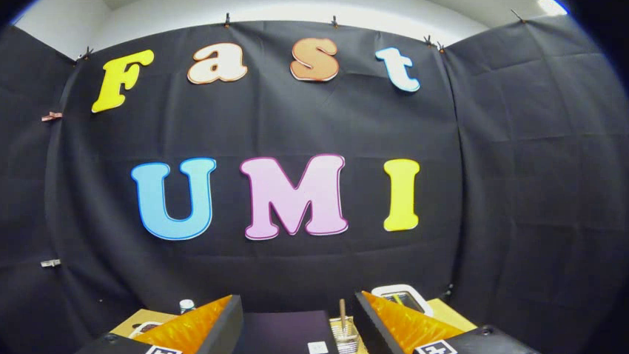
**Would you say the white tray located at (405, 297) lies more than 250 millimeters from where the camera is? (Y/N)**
Y.

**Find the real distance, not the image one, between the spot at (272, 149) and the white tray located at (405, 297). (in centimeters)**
Roughly 69.9 centimeters.

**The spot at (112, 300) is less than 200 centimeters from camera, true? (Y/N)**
Y.

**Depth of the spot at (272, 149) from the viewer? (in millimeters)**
Roughly 875 millimeters.

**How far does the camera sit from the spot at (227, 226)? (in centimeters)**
Roughly 81.5 centimeters.

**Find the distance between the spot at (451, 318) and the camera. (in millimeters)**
Roughly 519 millimeters.

